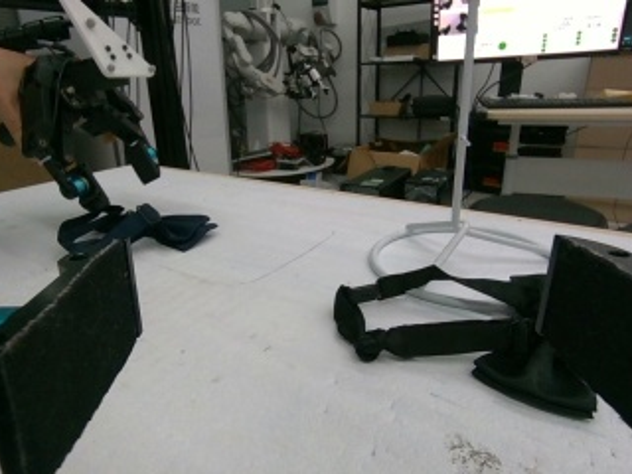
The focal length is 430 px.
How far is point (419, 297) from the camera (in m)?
0.27
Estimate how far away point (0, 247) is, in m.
0.38
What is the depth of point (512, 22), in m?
1.48
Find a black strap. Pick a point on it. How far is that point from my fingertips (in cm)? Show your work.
Where the fingertips would meet: pixel (326, 261), depth: about 11.2 cm
Black strap: pixel (87, 232), depth: about 36.9 cm
Forward = object depth - fingertip depth = 36.9 - 11.2 = 25.7 cm
Right of the fingertips: about -18.5 cm
Down from the fingertips: about -1.0 cm
Distance = sqrt(forward^2 + right^2 + down^2) = sqrt(25.7^2 + (-18.5)^2 + (-1.0)^2) = 31.7 cm
